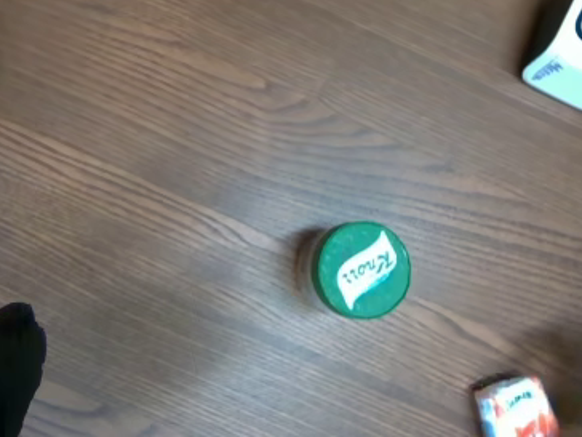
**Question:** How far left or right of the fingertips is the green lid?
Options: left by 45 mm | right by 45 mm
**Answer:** right by 45 mm

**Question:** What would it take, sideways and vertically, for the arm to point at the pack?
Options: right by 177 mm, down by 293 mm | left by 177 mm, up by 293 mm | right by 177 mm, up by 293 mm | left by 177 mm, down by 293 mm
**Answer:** right by 177 mm, down by 293 mm

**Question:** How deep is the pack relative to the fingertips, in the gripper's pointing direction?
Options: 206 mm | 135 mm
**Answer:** 206 mm

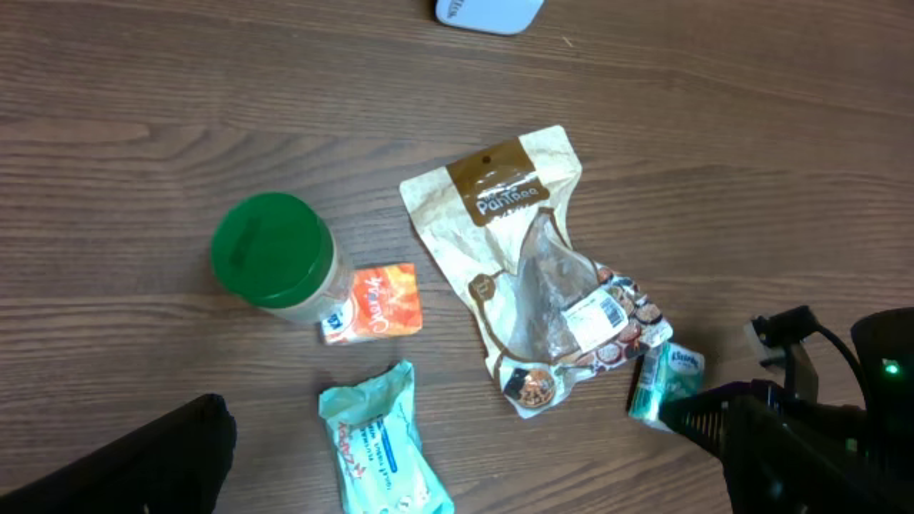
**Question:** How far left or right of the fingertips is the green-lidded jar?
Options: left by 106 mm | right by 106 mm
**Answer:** left by 106 mm

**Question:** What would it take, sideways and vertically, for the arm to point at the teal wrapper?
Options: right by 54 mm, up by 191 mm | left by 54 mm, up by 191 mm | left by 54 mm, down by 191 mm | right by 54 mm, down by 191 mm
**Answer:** left by 54 mm, down by 191 mm

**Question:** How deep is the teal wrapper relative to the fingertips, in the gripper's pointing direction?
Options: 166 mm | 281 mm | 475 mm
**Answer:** 166 mm

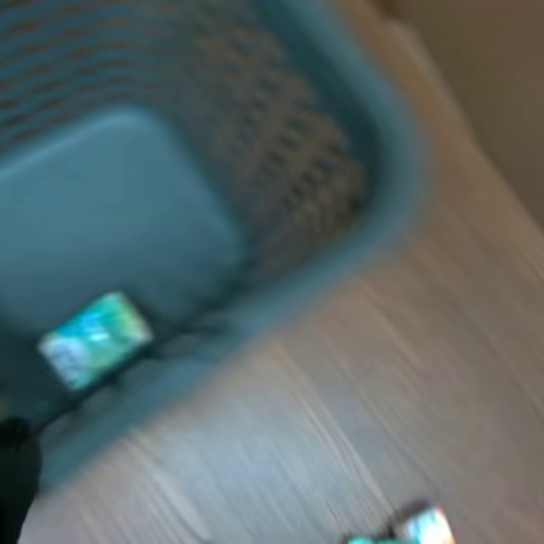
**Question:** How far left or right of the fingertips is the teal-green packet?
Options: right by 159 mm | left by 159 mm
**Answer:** left by 159 mm

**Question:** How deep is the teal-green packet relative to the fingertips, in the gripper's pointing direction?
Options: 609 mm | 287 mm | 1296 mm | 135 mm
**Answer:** 287 mm

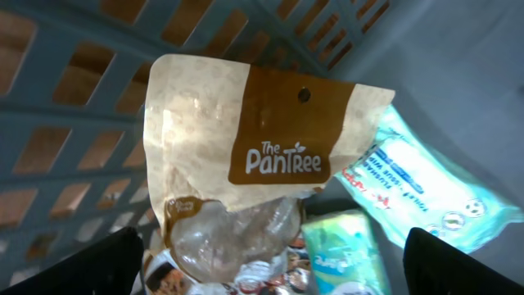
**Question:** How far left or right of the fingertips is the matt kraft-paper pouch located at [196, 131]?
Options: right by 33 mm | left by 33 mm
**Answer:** left by 33 mm

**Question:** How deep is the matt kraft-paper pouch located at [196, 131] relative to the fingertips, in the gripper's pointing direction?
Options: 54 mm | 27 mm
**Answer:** 54 mm

